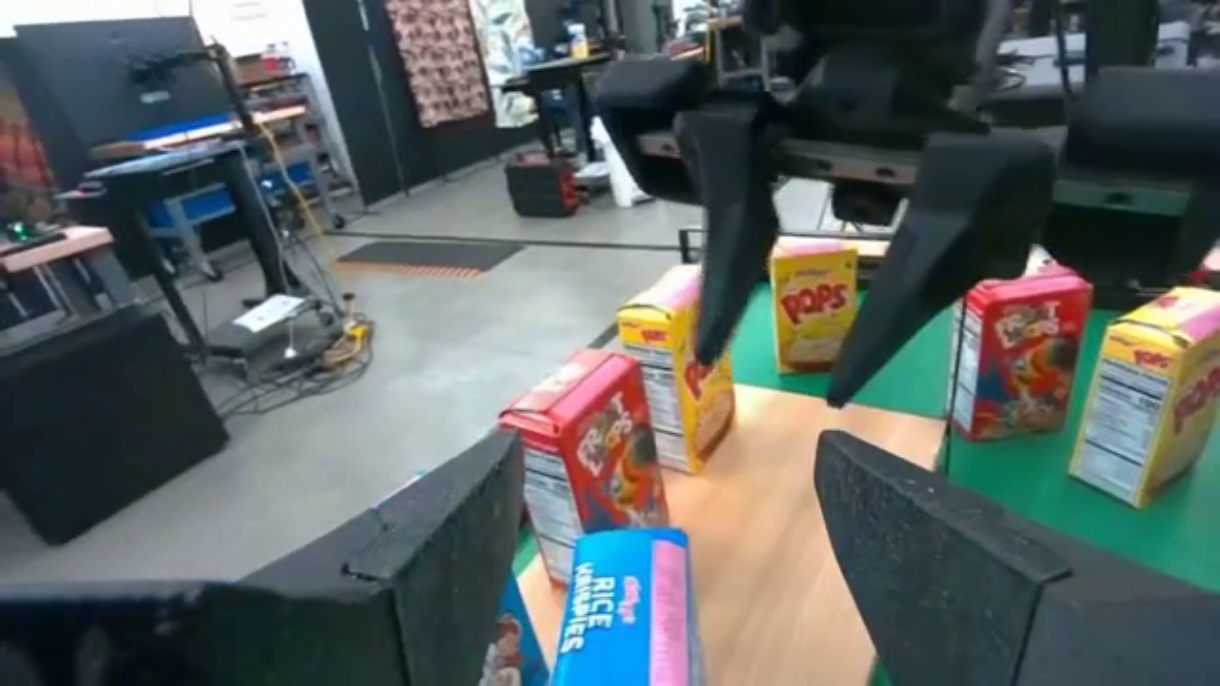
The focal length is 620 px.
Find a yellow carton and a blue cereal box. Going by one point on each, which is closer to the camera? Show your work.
Yellow carton: at (689, 387), depth ≈ 40.2 cm
Blue cereal box: at (630, 631), depth ≈ 18.2 cm
Depths: 18.2 < 40.2
Closer to the camera: blue cereal box
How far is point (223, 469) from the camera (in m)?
2.31
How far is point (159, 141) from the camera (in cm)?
310.6
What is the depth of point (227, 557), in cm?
186.5
